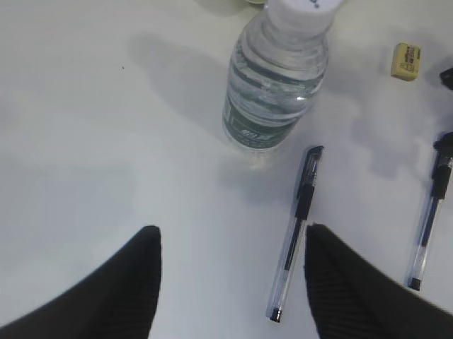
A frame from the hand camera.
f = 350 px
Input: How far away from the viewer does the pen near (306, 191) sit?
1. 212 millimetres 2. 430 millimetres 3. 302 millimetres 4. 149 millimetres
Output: 3. 302 millimetres
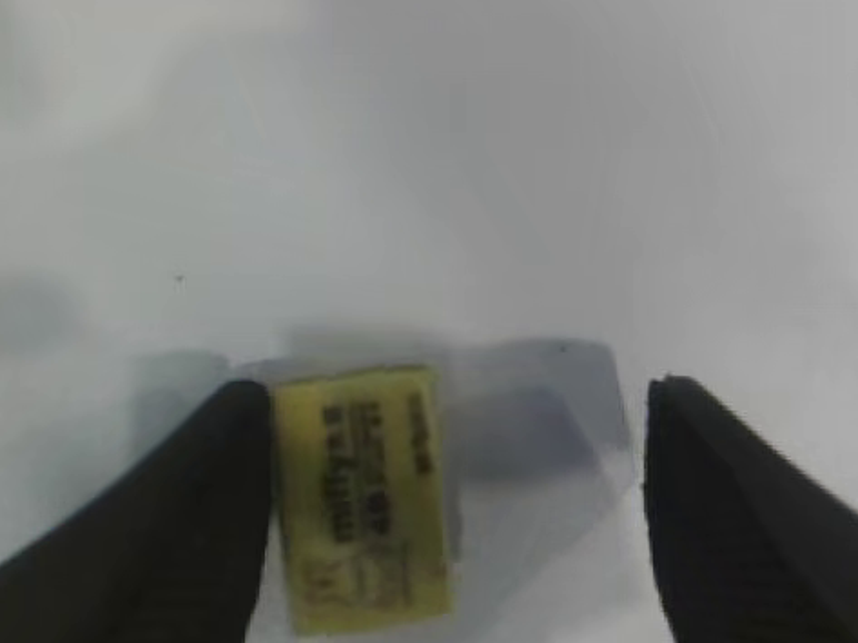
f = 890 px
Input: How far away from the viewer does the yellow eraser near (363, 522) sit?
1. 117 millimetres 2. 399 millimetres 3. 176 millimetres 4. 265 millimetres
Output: 1. 117 millimetres
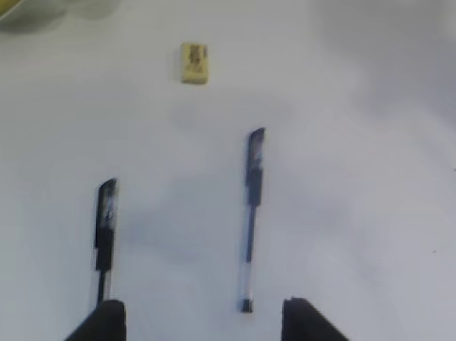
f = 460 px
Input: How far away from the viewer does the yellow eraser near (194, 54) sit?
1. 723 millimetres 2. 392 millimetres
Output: 2. 392 millimetres
